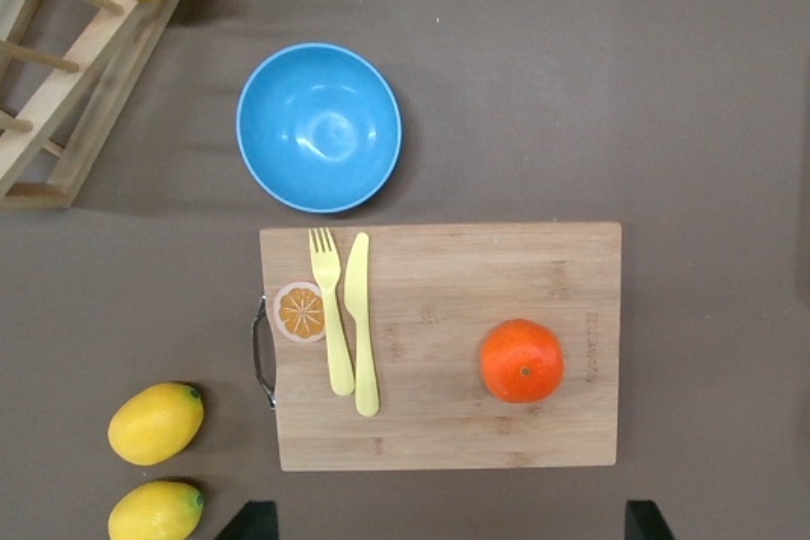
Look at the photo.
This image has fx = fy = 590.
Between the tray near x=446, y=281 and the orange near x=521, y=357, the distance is 0.103 m.
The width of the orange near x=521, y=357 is 0.072 m.
